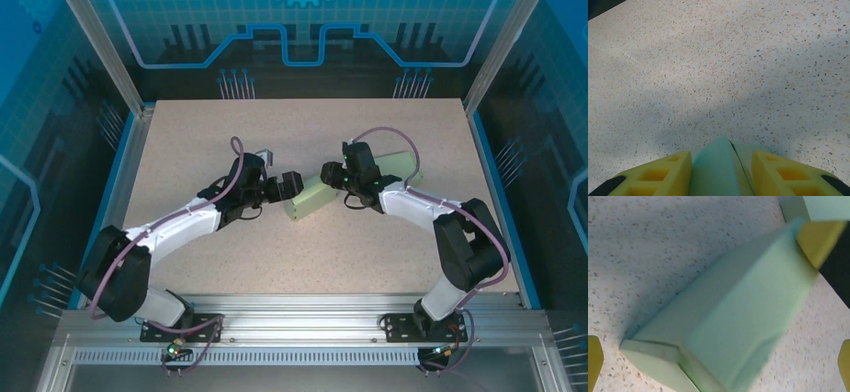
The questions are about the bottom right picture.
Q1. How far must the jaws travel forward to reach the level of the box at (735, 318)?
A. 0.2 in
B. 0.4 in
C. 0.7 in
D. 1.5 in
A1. D

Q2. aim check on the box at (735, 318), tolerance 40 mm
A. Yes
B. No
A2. A

